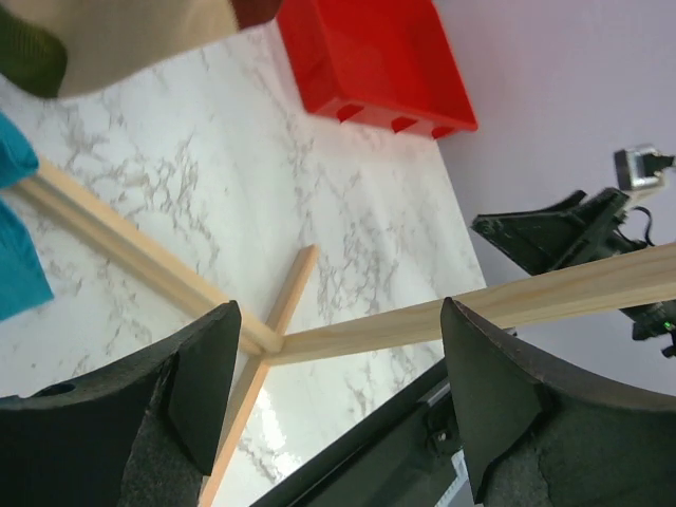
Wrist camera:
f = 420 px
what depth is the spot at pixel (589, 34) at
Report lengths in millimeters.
712mm
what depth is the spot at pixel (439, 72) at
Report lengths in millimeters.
850mm
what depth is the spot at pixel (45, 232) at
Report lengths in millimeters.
303mm
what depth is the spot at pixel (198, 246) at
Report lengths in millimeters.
390mm
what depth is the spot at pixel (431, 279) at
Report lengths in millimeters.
679mm
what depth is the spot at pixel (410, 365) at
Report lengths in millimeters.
574mm
